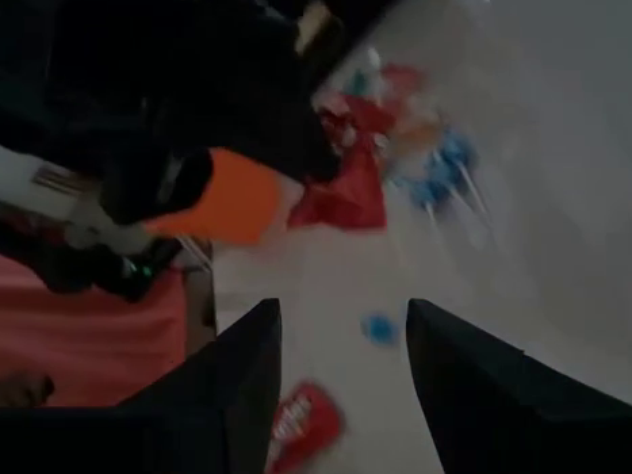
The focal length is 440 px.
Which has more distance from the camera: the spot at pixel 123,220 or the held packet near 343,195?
The spot at pixel 123,220.

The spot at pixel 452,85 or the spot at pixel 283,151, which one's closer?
The spot at pixel 283,151.

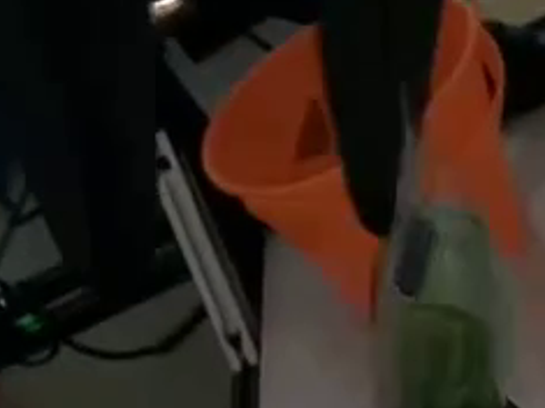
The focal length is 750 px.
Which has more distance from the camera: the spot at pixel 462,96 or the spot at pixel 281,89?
The spot at pixel 281,89.

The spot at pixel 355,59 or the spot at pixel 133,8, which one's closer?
The spot at pixel 355,59.

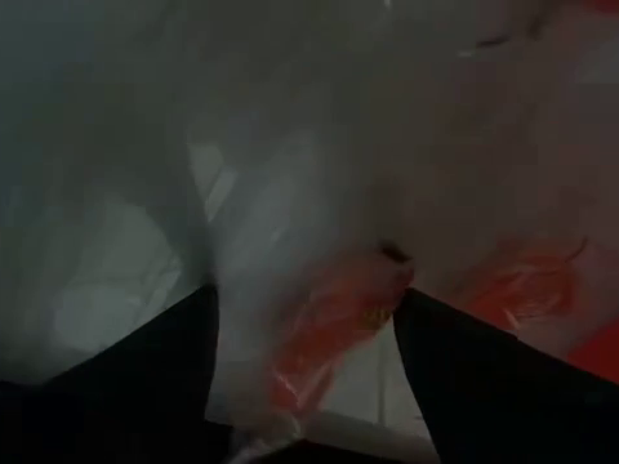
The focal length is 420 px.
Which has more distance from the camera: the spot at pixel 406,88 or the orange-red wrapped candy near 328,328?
The orange-red wrapped candy near 328,328.

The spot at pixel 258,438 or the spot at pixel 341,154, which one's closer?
The spot at pixel 341,154.

